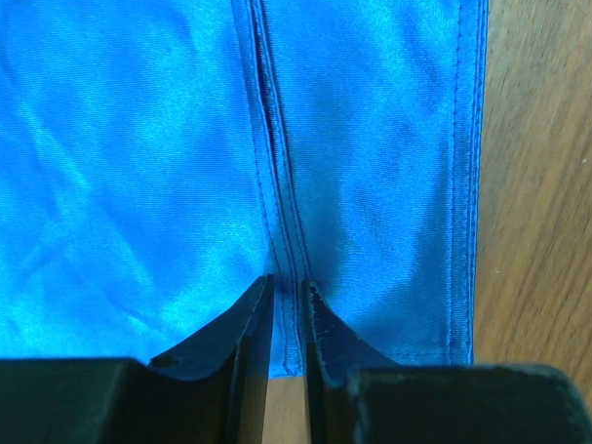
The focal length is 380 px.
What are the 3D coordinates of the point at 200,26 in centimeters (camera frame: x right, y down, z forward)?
(-3.1, -6.3, 12.3)

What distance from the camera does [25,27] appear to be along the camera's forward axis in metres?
0.13

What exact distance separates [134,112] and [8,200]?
0.225 ft

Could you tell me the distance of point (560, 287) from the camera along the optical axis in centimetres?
14.0

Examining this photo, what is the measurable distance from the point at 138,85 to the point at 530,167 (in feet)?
0.45

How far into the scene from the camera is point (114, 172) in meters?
0.15

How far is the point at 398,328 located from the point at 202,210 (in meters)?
0.09

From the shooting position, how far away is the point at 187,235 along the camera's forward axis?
152mm

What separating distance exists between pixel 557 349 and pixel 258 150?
0.14 metres

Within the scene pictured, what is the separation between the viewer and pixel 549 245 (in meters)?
0.14

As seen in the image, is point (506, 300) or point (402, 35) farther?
point (506, 300)

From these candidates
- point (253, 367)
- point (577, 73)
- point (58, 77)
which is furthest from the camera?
point (58, 77)

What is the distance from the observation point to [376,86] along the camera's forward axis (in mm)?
122

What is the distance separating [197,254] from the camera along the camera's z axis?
154mm

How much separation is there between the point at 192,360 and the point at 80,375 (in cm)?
4.1

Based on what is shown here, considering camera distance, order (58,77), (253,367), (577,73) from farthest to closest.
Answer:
(58,77)
(577,73)
(253,367)

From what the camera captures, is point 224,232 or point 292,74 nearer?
point 292,74

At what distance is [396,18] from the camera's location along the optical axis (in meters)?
0.11

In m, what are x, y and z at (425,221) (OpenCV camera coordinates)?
(0.047, 0.000, 0.135)

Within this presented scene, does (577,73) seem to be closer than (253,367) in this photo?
No

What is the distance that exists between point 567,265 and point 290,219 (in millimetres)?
105

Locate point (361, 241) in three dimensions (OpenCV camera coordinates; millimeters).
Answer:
(24, 7, 141)

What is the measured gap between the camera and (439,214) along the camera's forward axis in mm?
134
